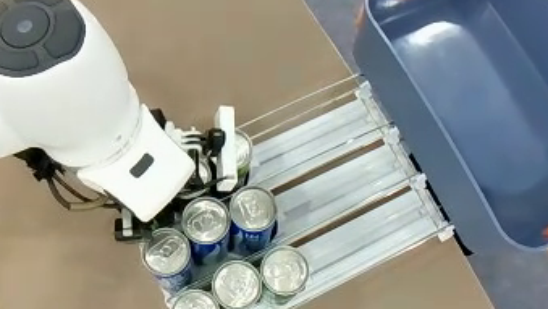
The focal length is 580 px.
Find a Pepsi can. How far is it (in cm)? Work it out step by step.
Pixel: (254, 207)
Edges: (232, 221), (275, 219)
Span in the image = √((275 - 232)² + (221 - 219)²) = 43 px
Real span ≈ 4.6 cm
Depth = focal length × real span / span in the image = 580 × 4.6 / 43 = 62.0 cm
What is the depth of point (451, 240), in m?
0.762
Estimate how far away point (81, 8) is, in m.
0.347
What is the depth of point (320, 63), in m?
0.827
